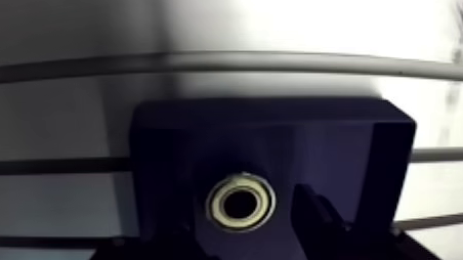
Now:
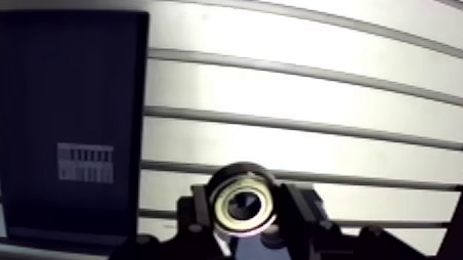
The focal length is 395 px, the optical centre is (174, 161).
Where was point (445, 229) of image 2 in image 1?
out of view
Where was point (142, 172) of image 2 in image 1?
out of view
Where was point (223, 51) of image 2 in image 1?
[462, 143]
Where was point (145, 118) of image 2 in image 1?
hidden
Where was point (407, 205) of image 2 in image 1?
out of view
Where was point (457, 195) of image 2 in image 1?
out of view
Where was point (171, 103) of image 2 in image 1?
hidden
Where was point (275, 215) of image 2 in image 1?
on the gripper
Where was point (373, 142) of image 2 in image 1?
out of view
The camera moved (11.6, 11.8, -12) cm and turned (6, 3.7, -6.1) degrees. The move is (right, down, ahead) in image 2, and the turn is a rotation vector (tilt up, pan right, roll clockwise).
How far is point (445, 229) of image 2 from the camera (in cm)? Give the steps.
Same point in image 1: out of view, so can't triangulate
Estimated depth ~ 39.4 cm
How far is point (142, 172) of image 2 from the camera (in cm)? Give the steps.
Same point in image 1: out of view, so can't triangulate
Estimated depth ~ 35.6 cm
